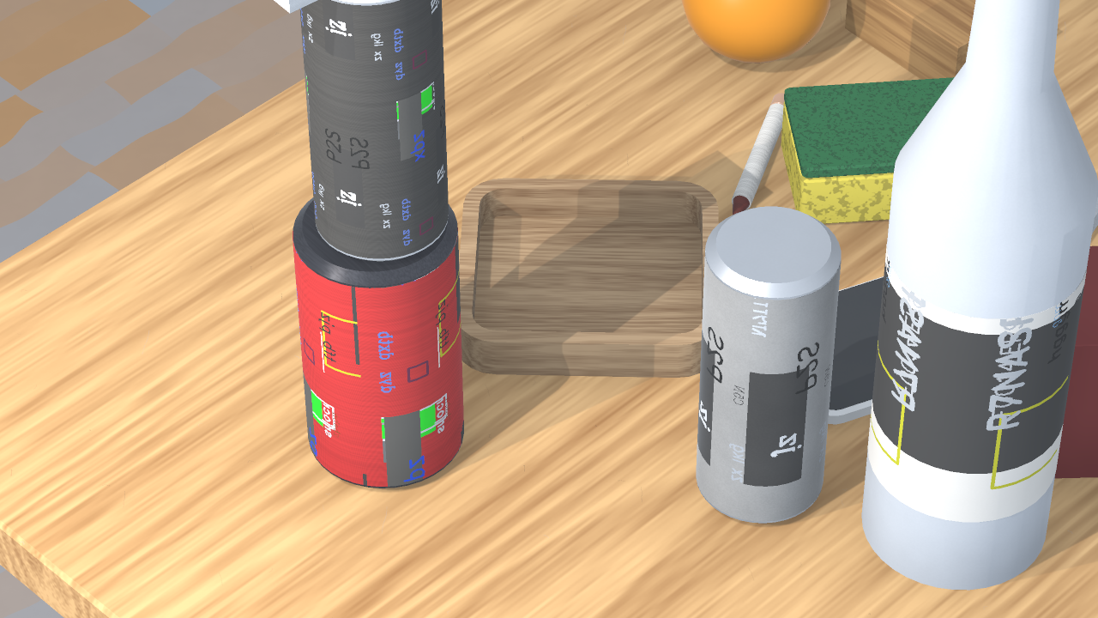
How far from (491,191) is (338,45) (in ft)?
0.89

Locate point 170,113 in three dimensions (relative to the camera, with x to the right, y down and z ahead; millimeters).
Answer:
(-323, -167, 2692)

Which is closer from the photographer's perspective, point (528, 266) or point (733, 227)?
point (733, 227)

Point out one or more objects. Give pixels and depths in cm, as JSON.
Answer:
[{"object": "tray", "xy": [584, 276], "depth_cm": 140.9}, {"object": "pen", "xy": [759, 156], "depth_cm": 145.9}]

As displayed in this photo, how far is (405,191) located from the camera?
121.2 centimetres

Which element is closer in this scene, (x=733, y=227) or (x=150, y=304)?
(x=733, y=227)

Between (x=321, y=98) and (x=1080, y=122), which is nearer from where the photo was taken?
(x=321, y=98)

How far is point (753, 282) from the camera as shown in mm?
1212

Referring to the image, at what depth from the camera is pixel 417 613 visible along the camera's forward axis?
1.27 m

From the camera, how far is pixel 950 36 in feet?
4.88

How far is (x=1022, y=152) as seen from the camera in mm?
1136

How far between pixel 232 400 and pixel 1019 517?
0.34 m

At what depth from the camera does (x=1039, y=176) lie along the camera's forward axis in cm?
114.1

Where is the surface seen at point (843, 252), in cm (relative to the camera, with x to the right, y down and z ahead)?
(13.3, -2.5, 142.4)

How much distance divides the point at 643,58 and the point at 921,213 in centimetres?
39.0

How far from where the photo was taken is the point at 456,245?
4.123ft

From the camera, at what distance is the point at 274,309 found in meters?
1.40
